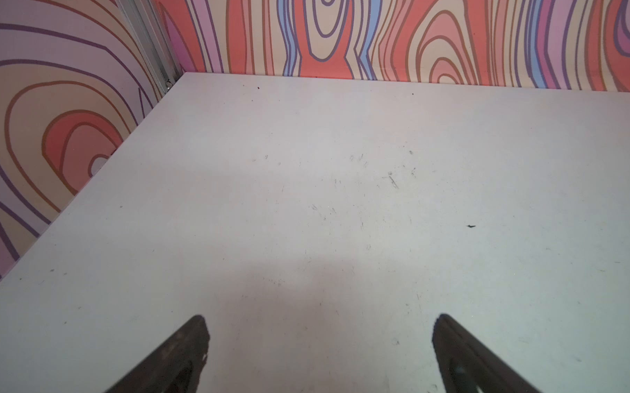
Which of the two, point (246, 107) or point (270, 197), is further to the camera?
point (246, 107)

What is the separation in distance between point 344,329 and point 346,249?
56 millimetres

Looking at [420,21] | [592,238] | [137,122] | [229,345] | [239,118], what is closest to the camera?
[229,345]

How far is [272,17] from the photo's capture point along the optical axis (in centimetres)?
36.2

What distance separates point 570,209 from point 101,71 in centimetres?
55.8

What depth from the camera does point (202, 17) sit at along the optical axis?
36.7 centimetres

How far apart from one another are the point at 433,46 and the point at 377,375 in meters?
0.426

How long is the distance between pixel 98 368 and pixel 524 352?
268 mm

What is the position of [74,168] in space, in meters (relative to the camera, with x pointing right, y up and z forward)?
(-0.286, 0.031, 0.284)

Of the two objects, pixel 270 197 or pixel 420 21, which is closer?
pixel 270 197

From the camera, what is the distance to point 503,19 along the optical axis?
33.9 centimetres

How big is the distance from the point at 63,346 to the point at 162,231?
0.086 m

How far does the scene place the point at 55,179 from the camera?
0.265 meters

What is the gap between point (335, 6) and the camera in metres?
0.345

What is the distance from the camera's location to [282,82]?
1.220ft

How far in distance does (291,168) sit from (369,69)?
25.9 cm

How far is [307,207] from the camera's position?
8.64 inches

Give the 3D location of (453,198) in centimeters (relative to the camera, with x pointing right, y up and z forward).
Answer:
(13.6, -0.2, 22.5)

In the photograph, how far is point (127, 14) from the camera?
0.343m

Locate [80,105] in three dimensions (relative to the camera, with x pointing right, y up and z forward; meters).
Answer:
(-0.284, 0.104, 0.289)

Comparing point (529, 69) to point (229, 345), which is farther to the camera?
point (529, 69)

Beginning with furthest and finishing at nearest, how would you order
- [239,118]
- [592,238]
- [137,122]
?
[137,122] > [239,118] > [592,238]

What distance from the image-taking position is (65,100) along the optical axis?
0.896ft
